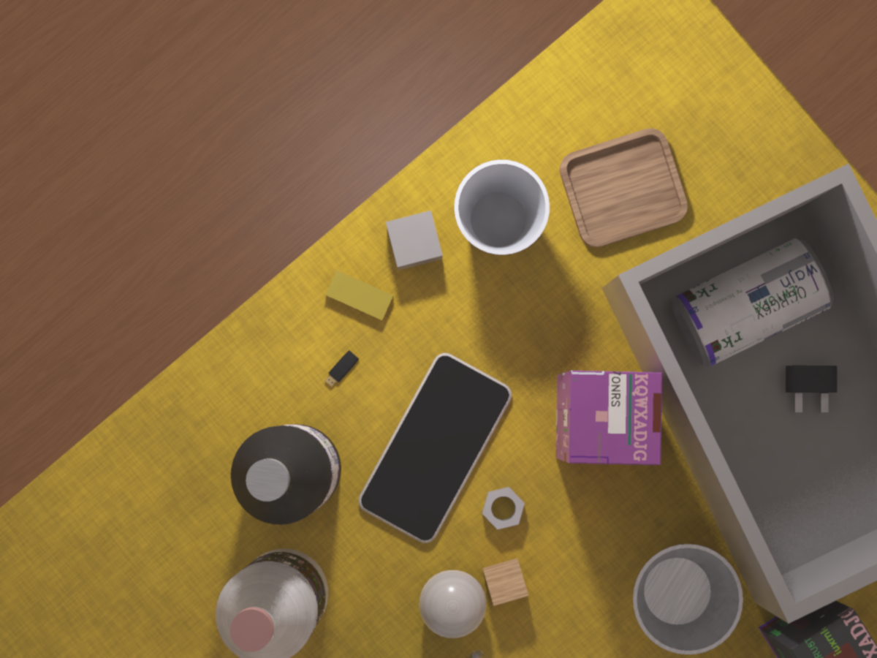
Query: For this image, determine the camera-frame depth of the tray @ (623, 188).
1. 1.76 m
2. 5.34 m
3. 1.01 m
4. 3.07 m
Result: 1. 1.76 m
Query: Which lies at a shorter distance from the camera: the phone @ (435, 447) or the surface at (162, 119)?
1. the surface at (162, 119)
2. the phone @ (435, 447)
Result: 2. the phone @ (435, 447)
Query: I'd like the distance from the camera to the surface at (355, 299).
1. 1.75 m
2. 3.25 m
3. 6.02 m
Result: 1. 1.75 m
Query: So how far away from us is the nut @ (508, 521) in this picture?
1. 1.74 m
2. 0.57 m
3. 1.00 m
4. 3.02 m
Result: 1. 1.74 m
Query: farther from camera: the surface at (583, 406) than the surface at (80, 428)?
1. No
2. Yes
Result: 1. No
